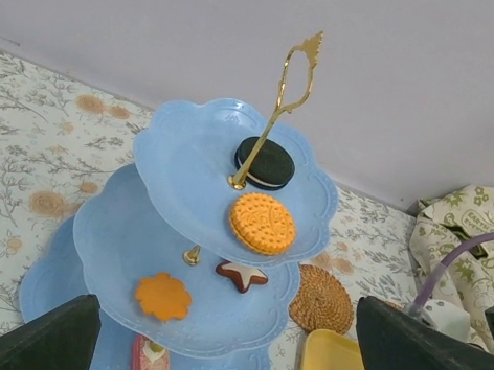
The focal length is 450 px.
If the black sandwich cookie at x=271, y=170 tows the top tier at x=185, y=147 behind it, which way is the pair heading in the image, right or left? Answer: right
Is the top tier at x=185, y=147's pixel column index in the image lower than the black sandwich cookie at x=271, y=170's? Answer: yes
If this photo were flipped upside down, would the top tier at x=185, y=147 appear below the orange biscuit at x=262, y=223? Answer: yes
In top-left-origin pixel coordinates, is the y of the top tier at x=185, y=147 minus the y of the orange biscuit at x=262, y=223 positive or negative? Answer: negative
